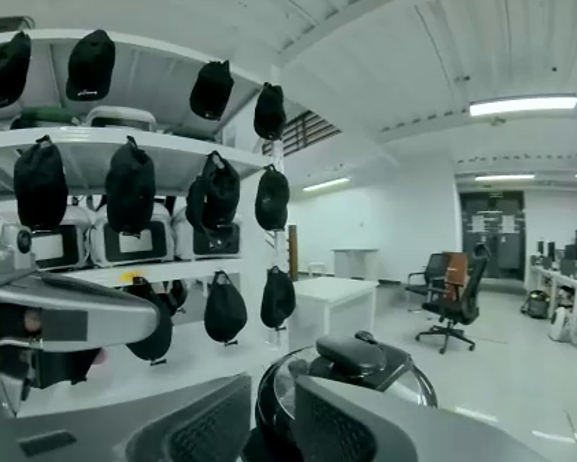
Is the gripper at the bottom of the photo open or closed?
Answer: The gripper is open, with a gap between its two fingers.
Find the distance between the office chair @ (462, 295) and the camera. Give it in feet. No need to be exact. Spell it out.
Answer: Six feet.
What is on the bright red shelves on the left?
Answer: The shelves are white, not red; they hold pale cases, with black bags or caps hanging from them.
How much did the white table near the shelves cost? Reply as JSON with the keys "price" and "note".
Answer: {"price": null, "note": "The photo doesn't show what the table cost."}
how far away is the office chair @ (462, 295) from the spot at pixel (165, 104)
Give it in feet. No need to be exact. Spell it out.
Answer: Nine feet.
